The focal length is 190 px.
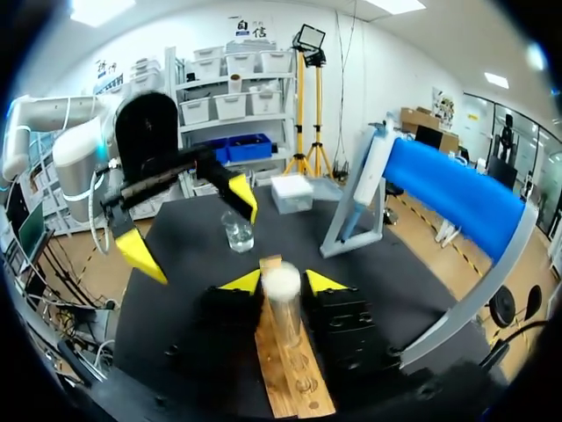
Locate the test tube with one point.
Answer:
(283, 303)

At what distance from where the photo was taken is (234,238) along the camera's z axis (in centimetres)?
38.7

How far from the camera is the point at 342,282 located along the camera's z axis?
0.326 m

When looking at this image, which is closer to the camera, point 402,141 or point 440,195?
point 440,195

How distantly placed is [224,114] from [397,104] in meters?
2.769

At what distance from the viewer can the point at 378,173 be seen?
0.241 m

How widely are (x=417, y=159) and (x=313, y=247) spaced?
0.294m

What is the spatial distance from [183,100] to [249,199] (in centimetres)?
209.7

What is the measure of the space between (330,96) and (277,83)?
3.495 feet

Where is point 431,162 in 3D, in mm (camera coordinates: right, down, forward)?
(180, -54, 170)

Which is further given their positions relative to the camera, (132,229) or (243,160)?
(243,160)

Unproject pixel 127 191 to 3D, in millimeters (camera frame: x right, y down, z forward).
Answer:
(-145, -14, 125)

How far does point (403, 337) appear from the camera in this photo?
8.00 inches

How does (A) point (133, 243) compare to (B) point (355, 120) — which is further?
(B) point (355, 120)

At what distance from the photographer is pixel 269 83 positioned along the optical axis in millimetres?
1321

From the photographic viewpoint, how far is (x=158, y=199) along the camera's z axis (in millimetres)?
1620

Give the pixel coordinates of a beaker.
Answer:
(238,230)

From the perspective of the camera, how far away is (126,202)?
12.6cm

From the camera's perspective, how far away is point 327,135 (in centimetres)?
236.2
